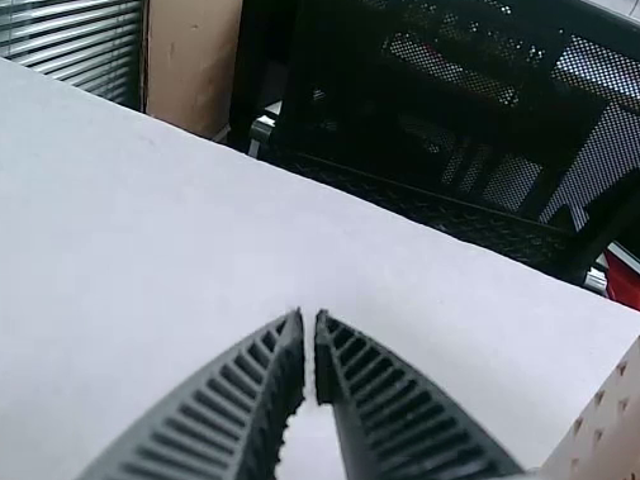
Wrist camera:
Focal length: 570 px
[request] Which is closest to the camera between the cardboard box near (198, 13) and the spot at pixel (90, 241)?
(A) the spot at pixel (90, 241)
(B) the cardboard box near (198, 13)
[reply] (A) the spot at pixel (90, 241)
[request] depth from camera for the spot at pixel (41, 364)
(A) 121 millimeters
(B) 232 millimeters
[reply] (B) 232 millimeters
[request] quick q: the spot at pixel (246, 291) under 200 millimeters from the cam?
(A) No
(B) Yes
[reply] (A) No
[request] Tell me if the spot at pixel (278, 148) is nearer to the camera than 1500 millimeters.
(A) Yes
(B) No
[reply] (A) Yes
